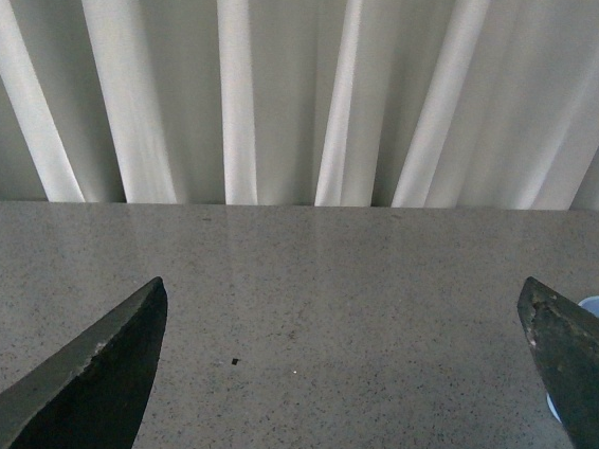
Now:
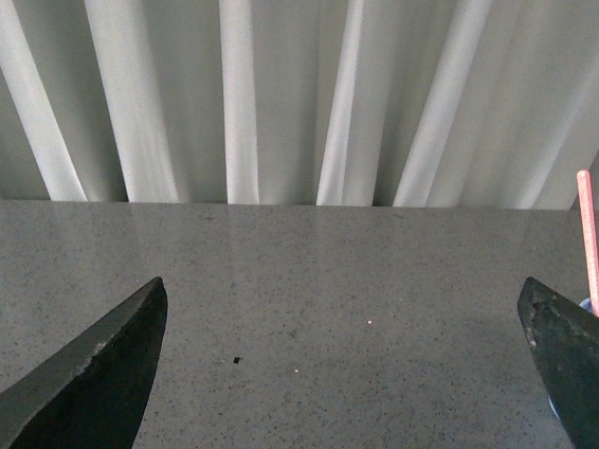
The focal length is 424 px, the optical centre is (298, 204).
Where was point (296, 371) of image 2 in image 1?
[295, 372]
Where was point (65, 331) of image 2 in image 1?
[62, 333]
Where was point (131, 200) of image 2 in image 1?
[129, 201]
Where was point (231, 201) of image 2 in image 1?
[229, 202]
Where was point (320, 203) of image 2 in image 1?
[318, 204]
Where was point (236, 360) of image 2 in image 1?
[234, 361]
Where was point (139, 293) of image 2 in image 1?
on the gripper
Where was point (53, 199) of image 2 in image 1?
[51, 200]
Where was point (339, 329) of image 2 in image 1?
[337, 330]
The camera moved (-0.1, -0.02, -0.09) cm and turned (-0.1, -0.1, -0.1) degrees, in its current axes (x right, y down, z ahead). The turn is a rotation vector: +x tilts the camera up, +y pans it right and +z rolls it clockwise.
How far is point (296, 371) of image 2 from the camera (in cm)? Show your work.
In image 1: (295, 372)
Lens distortion: small
Corrected for the turn = (295, 372) rotated by (0.1, 0.1, 0.1) degrees = (295, 371)
Parallax in x = 295 - 296 = -1 px, too small to triangulate
Depth by eye ≈ 39.4 cm
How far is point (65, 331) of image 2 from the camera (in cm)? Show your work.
In image 1: (62, 333)
Lens distortion: small
Corrected for the turn = (62, 333) rotated by (0.1, 0.1, 0.1) degrees = (63, 332)
Parallax in x = 63 - 65 = -2 px, too small to triangulate
Depth by eye ≈ 42.9 cm
